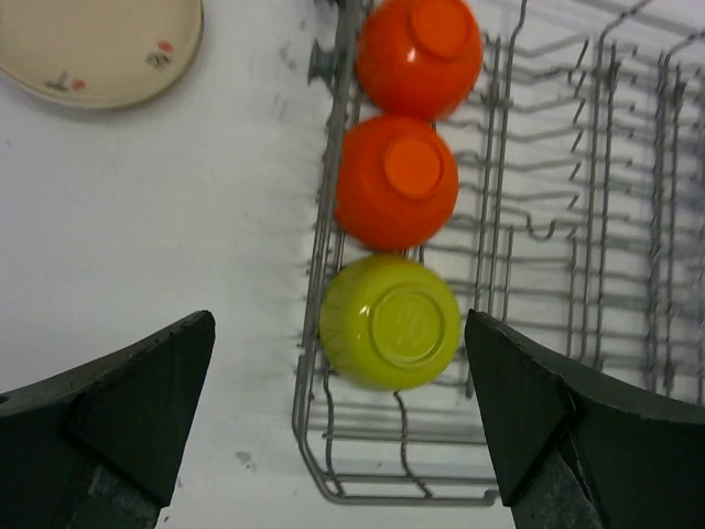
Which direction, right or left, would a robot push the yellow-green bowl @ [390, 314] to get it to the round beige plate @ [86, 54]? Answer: Left
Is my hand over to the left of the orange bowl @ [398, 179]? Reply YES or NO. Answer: YES
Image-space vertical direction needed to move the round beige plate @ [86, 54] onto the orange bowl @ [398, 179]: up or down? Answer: Down
